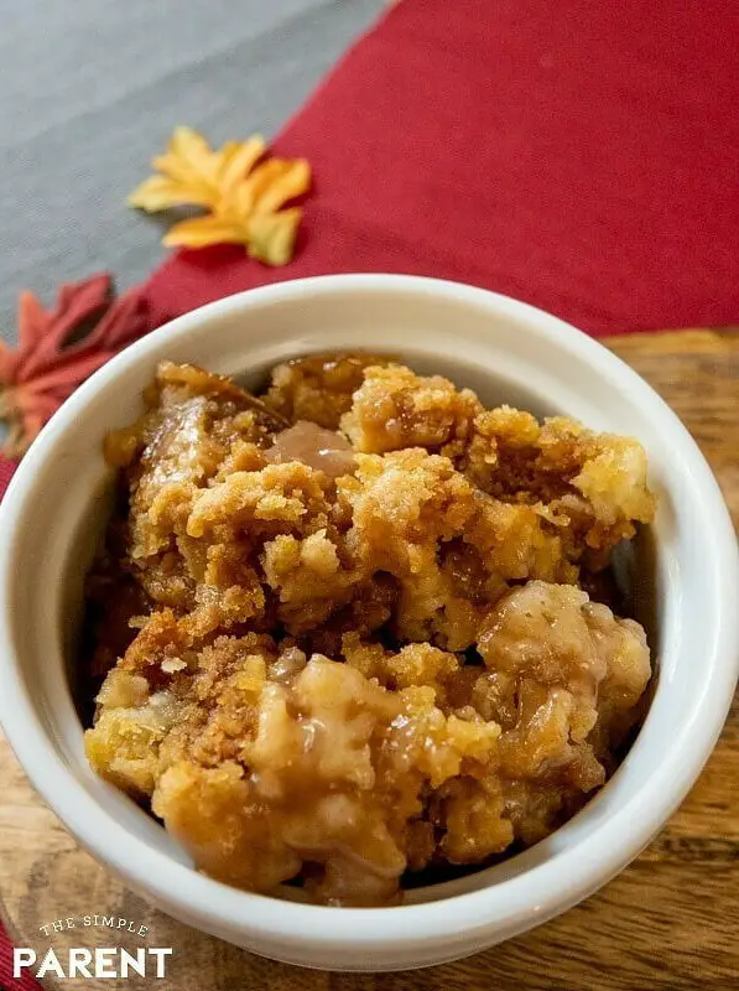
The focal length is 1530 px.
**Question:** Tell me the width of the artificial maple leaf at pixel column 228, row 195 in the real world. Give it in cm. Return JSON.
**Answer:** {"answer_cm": 3.3}

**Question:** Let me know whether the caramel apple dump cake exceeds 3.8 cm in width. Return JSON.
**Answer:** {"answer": true}

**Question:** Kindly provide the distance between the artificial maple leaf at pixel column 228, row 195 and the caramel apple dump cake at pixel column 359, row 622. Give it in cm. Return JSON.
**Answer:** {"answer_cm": 14.8}

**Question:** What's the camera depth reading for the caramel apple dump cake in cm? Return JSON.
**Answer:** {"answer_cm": 21.2}

